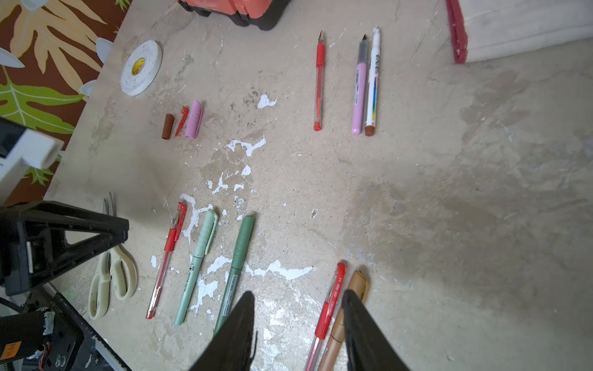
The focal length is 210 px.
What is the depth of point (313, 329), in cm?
20.3
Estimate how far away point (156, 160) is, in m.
0.36
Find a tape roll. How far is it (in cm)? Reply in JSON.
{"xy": [140, 67], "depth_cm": 46.6}
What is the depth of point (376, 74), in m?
0.23
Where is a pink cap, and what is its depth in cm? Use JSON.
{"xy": [194, 119], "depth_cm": 33.0}
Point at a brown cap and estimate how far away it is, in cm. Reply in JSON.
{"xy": [167, 126], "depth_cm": 36.1}
